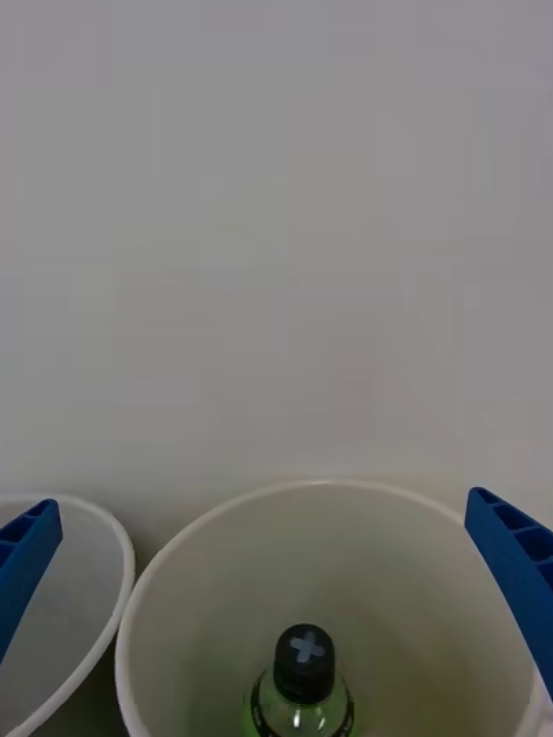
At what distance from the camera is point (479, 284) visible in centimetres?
30.8

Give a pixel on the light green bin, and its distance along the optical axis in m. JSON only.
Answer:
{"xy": [169, 586], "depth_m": 0.318}

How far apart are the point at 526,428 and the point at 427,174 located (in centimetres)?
16.7

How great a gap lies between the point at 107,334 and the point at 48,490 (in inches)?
5.62

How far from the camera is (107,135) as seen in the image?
29.9 cm

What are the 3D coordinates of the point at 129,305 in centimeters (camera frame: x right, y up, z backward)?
(-9.2, 4.0, -33.5)

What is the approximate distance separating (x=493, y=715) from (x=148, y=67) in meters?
0.38

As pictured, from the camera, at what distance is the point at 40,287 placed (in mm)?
337

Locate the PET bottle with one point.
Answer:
(298,723)

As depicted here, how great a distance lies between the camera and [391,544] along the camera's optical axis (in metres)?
0.36

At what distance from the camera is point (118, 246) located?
32.1cm

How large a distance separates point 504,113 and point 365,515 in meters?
0.25

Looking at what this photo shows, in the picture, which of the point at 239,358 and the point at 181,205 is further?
the point at 239,358

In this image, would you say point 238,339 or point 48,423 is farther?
point 48,423

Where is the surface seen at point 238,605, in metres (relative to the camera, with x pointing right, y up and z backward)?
(-0.025, -0.156, -0.355)

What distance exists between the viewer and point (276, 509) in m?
0.37

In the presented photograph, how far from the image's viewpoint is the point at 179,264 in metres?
0.32

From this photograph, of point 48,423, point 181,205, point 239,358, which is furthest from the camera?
point 48,423

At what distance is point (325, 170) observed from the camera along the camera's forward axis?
0.969 feet
